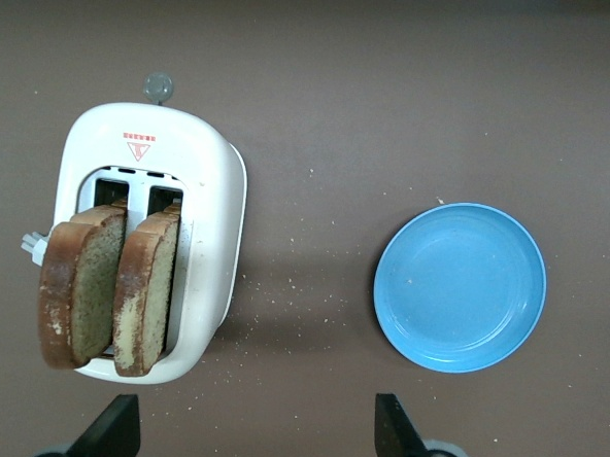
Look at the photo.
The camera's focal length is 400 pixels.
1. In this picture, how far from the camera is the toasted slice @ (81,256)?
~241 millimetres
2. Gripper needs to face the toasted slice @ (81,256). What's the shift across and up/down?
112 millimetres to the left, 52 millimetres up
3. Relative to my fingertips, how far to the side is the blue plate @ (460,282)?
219 millimetres to the right
4. Give the along-axis distance from the fingertip plane to the blue plate.
~310 millimetres
